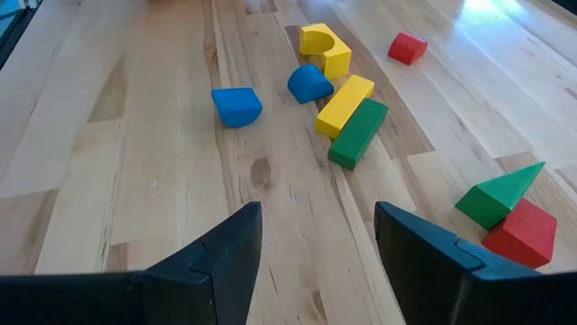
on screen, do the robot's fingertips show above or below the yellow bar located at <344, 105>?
below
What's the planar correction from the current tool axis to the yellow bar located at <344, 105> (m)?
right: 0.036 metres, then up: 0.011 metres
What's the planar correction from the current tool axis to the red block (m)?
right: 0.133 metres, then down: 0.051 metres
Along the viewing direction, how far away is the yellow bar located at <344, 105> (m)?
roughly 0.267 metres
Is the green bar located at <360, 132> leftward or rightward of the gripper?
right
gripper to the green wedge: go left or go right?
right
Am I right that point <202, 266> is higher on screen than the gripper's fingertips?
no
